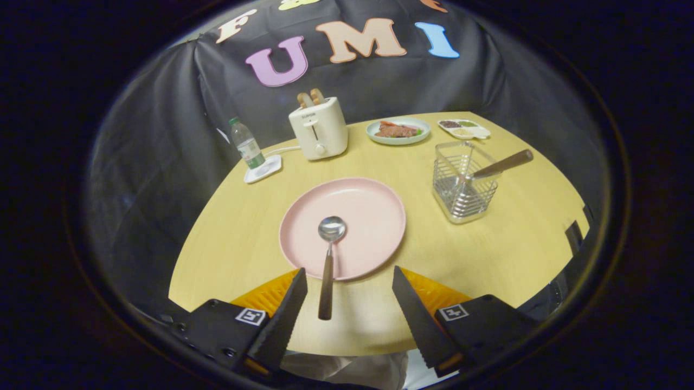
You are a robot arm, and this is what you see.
Judging by eye, the point at (431,322) is 6.3 centimeters from the camera.
Between the point at (421,269) and the point at (374,111), the lens is nearest to the point at (421,269).
The scene depth at the point at (338,129) is 44.1 centimeters.
